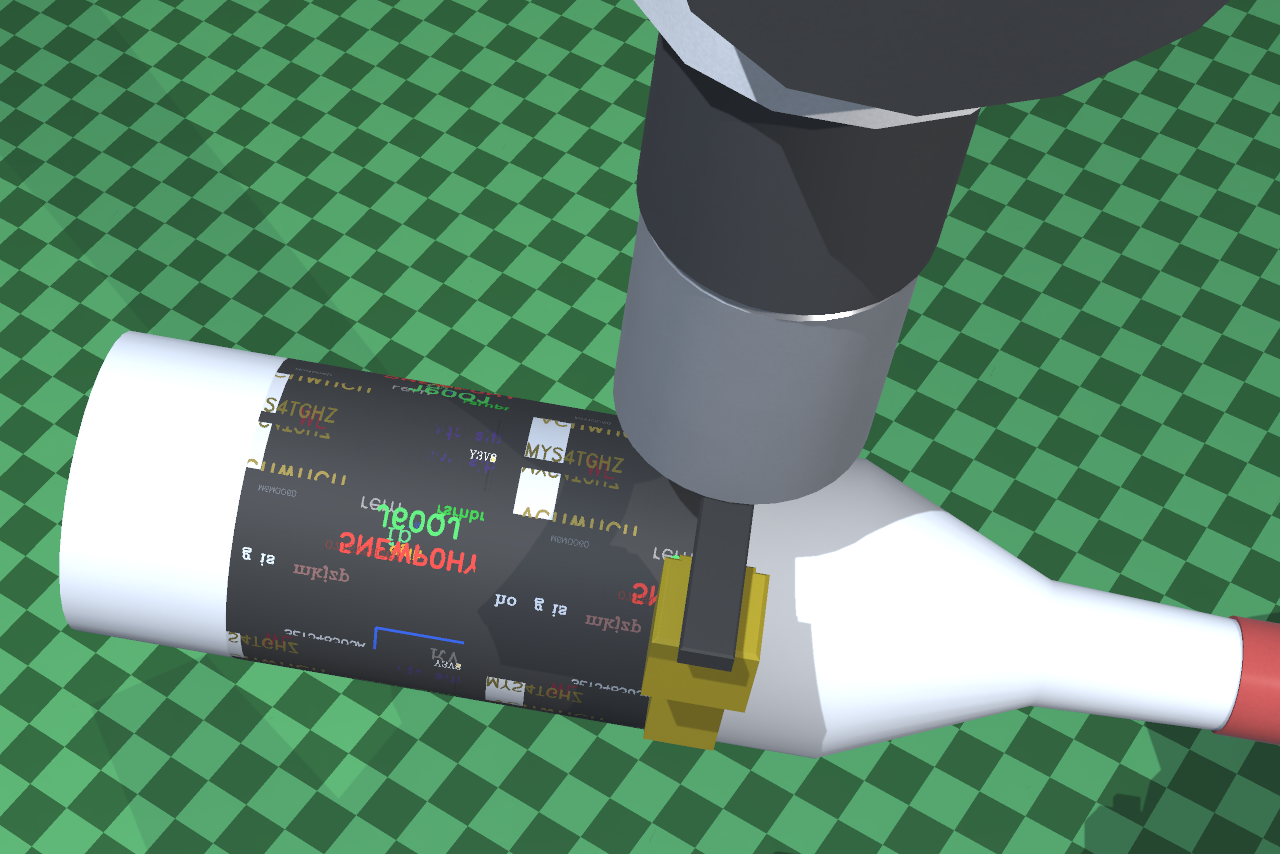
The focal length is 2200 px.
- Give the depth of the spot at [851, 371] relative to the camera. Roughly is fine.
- Its depth is about 0.4 m.
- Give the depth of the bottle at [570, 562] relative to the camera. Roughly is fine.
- Its depth is about 0.5 m.
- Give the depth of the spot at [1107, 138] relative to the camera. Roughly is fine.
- Its depth is about 2.3 m.
